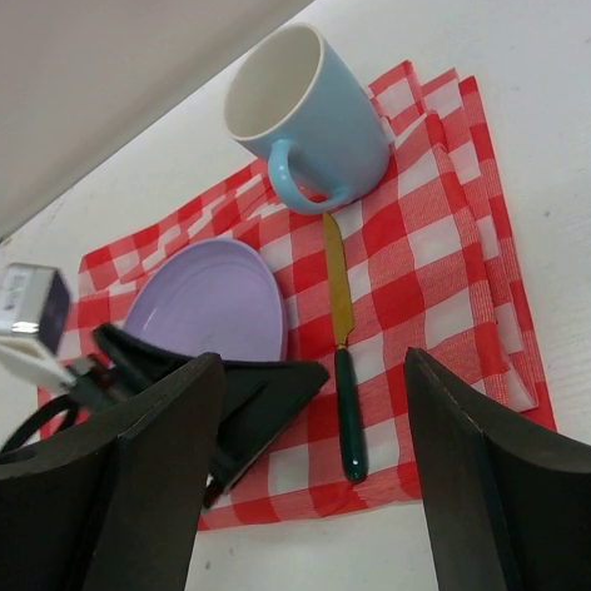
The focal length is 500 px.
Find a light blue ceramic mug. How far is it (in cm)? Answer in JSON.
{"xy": [303, 107], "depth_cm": 27.4}
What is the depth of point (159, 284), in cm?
43.8
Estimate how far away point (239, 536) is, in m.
0.336
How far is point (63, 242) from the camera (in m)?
0.654
